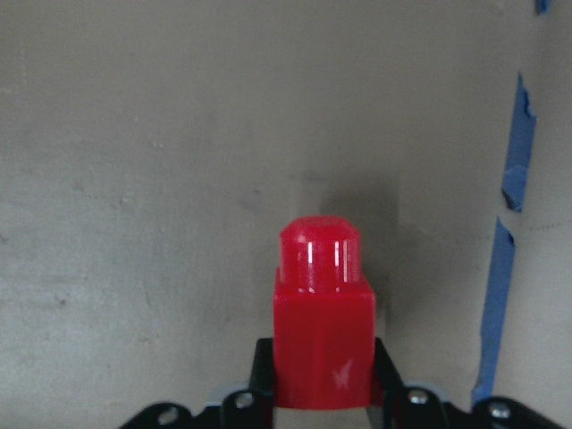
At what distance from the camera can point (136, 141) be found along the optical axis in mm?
161

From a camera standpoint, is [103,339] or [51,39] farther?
[103,339]

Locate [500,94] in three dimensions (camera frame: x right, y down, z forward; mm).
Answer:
(85, -48, 165)

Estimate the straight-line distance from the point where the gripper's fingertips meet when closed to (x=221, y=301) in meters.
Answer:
0.05

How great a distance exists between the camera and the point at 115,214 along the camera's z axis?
0.17 meters

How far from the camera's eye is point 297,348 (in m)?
0.13

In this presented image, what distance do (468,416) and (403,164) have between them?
94mm

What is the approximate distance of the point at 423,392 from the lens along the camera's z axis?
0.372 feet

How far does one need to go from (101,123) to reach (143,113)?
0.02 metres

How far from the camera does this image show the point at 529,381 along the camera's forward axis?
0.19 meters

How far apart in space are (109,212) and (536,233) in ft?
0.58

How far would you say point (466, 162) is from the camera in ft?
0.55

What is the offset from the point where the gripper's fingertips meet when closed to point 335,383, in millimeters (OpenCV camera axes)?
(3, -5, -30)

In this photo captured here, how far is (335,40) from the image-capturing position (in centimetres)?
15.8

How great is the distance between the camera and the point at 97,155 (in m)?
0.16

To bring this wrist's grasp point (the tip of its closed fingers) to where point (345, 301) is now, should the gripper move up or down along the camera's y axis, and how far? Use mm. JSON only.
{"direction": "up", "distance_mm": 30}

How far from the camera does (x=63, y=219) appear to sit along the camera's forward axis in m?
0.16

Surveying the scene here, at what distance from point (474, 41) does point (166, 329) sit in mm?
169

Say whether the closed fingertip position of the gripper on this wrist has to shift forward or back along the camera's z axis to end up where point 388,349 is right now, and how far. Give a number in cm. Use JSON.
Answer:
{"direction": "forward", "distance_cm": 2.0}

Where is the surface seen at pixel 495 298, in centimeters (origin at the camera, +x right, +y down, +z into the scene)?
(9.0, 3.6, 17.9)

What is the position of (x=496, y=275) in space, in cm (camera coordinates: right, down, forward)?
(8.9, 2.6, 17.7)

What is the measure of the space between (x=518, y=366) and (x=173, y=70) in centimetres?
19.3
